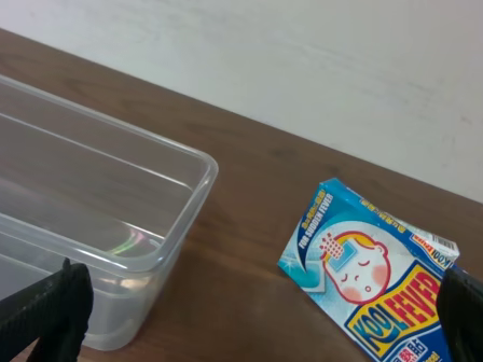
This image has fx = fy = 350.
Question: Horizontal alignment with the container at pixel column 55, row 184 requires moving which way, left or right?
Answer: Left, that's it.

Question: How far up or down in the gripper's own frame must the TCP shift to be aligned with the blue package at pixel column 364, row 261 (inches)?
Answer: Move 4.5 in down.

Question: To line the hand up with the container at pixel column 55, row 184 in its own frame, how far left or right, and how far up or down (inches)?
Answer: You'd move 7.7 in left and 3.1 in down.

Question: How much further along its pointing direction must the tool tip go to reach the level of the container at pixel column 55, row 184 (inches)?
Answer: I'd say 8.4 in.

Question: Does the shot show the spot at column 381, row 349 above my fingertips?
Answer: No.

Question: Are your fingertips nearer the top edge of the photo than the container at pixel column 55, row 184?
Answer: No.

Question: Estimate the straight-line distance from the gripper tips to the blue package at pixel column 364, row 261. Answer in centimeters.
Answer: The blue package at pixel column 364, row 261 is 20.6 cm away.

